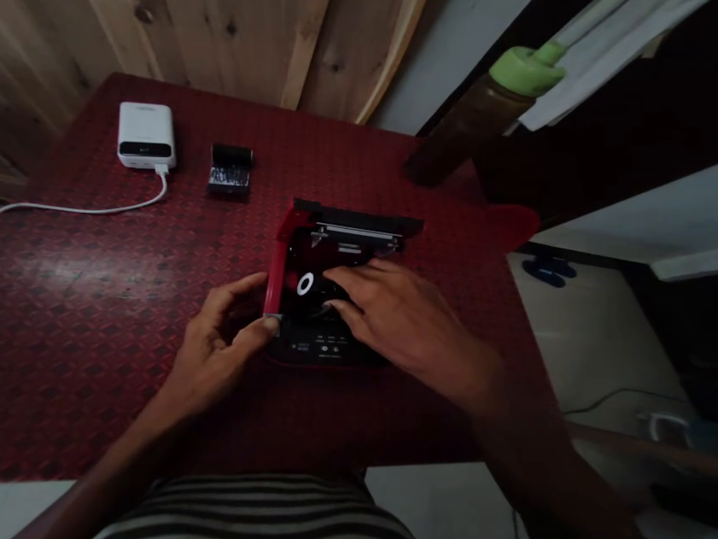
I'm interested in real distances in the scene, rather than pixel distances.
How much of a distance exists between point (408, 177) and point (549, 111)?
45.0 centimetres

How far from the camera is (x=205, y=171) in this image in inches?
14.60

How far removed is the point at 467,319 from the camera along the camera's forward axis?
442 mm

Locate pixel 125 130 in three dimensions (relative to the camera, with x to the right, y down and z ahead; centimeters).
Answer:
(-31.8, -25.3, 31.3)

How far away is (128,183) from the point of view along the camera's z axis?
312 millimetres

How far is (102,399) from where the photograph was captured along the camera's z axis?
215 mm

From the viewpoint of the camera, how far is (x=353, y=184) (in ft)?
1.571

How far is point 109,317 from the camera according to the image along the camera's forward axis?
245 millimetres

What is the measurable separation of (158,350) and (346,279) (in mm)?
226

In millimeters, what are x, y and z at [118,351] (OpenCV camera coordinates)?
(-245, 112, 236)

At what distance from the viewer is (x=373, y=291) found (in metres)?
0.203

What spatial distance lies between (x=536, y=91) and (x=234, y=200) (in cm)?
42.1

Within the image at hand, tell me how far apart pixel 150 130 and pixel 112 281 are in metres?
0.283

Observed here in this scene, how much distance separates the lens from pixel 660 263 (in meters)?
2.150

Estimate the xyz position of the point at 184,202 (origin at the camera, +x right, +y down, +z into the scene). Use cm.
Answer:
(-24.1, -12.3, 33.6)

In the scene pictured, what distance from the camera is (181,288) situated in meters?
0.288

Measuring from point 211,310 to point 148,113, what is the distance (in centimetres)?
40.2
